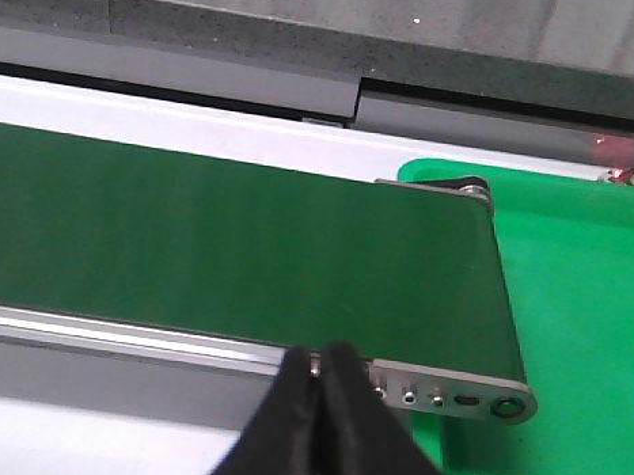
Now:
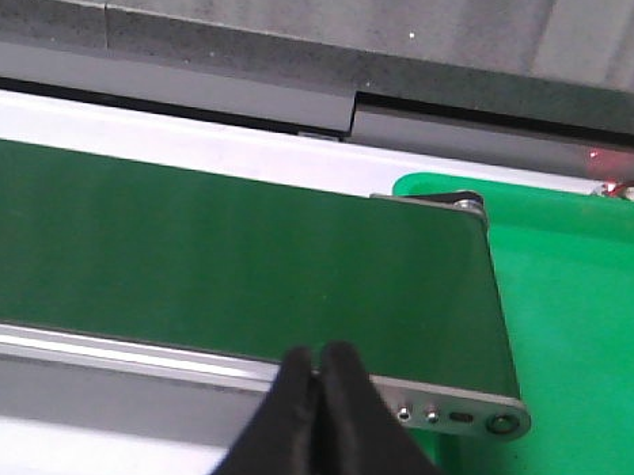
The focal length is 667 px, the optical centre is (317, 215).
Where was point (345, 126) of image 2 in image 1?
[349, 112]
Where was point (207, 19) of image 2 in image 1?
[210, 4]
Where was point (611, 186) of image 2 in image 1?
[617, 172]
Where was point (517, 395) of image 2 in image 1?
[523, 379]
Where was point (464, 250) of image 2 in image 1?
[470, 234]
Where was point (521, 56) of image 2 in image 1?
[528, 42]
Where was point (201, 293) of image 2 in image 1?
[205, 277]
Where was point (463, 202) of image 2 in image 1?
[469, 188]
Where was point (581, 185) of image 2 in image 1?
[587, 171]
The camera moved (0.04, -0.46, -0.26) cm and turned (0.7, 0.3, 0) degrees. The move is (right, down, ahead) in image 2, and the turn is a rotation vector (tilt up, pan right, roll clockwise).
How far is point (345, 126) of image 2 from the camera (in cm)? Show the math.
Same point in image 1: (349, 112)
Lens distortion: small
Corrected for the turn = (349, 112) rotated by (-0.7, -0.3, 0) degrees = (345, 120)
Shift in y = 120 - 126 = -6 px, too small to triangulate
Estimated depth ≈ 62.8 cm
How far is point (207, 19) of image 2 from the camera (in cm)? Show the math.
Same point in image 1: (210, 4)
Lens distortion: small
Corrected for the turn = (210, 4) rotated by (-0.7, -0.3, 0) degrees = (207, 13)
Shift in y = 13 - 19 = -6 px, too small to triangulate
Estimated depth ≈ 57.1 cm
